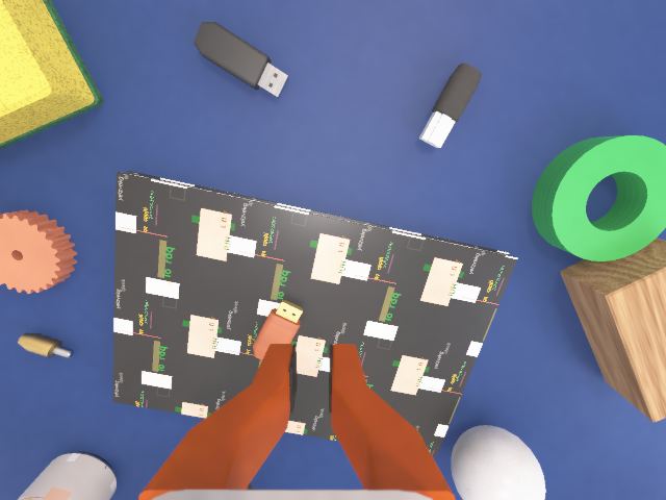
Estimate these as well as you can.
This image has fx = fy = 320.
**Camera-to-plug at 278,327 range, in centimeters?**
roughly 19.4 cm

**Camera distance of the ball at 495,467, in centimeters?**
roughly 19.7 cm

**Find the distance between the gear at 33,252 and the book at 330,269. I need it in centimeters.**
roughly 17.4 cm

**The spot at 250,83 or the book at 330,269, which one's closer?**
the spot at 250,83

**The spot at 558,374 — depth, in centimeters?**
roughly 22.7 cm

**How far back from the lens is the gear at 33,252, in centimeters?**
roughly 18.7 cm

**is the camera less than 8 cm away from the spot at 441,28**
nope

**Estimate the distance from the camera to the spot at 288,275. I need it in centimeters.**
roughly 19.4 cm

